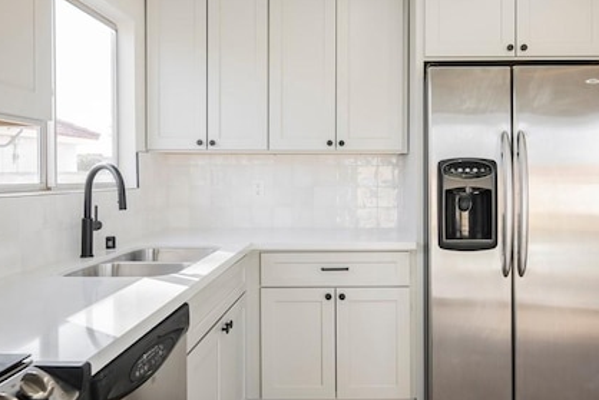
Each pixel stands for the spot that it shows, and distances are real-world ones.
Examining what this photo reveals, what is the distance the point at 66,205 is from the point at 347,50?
1.64 m

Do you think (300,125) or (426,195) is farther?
(300,125)

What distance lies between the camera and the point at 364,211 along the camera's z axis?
3.22 meters

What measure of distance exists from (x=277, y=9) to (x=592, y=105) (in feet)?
5.70

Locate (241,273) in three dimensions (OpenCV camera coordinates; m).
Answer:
(-0.27, 0.35, 2.57)

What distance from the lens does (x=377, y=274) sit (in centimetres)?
266

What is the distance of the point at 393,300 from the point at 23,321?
179 centimetres

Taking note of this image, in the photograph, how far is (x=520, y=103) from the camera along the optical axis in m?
2.36

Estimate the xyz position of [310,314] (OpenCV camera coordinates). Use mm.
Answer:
(62, 589, 2702)

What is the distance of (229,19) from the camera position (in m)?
2.94

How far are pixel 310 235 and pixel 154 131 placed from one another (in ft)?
3.49

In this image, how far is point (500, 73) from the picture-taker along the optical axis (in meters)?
2.37

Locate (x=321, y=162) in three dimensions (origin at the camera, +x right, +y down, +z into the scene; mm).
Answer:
(144, -234, 3221)

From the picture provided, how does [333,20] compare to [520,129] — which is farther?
[333,20]

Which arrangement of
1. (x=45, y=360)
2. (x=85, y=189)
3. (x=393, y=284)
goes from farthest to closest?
(x=393, y=284)
(x=85, y=189)
(x=45, y=360)

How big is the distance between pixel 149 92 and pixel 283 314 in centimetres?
145

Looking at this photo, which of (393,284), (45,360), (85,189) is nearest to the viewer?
(45,360)

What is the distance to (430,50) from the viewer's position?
8.37 ft

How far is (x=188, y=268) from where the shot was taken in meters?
1.95

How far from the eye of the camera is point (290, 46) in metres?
2.93

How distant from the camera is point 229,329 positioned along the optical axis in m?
2.33

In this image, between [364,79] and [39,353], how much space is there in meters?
2.25
